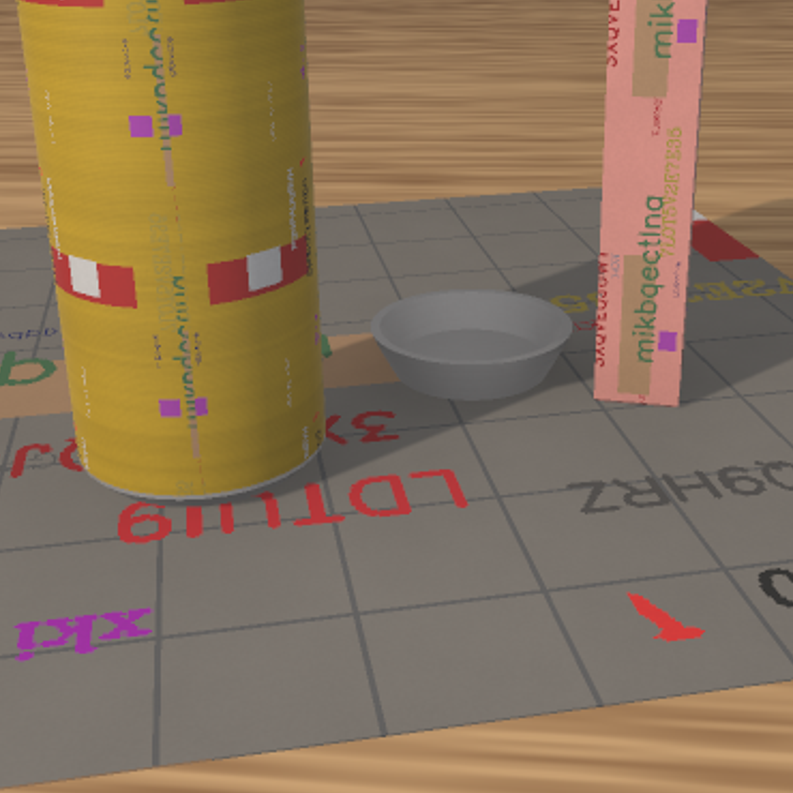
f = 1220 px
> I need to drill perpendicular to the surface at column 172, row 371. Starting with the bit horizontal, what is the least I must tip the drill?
0 degrees.
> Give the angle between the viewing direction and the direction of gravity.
65 degrees.
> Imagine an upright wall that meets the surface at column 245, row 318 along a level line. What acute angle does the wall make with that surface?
0 degrees.
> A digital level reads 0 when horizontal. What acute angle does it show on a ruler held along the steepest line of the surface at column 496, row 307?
64 degrees.
